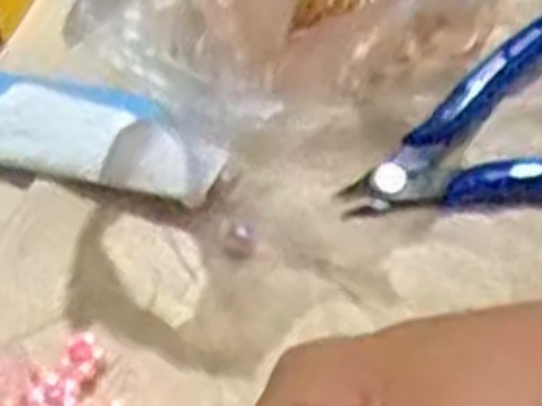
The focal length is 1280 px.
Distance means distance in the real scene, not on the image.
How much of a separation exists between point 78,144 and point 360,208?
0.317 ft

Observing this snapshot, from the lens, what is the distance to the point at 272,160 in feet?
1.411

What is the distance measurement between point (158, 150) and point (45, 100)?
0.050 metres

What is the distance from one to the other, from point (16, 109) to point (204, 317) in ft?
0.345

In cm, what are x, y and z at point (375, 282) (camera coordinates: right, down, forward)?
(3.3, 2.5, 40.6)

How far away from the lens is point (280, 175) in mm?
427

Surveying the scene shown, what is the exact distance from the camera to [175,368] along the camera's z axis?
1.293ft

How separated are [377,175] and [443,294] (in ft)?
0.156

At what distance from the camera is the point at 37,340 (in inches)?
15.79

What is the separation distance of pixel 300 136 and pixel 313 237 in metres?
0.037

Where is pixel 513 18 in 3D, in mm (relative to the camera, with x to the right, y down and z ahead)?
(89, -68, 467)

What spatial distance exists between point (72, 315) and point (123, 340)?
19 millimetres

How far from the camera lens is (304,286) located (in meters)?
0.408

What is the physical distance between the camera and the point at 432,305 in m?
0.403

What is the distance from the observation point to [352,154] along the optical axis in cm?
42.9

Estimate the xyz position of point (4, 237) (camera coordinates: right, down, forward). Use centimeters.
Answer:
(-8.7, 1.1, 42.5)

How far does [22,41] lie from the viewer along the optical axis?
0.471 meters

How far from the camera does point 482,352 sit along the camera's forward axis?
28.9cm
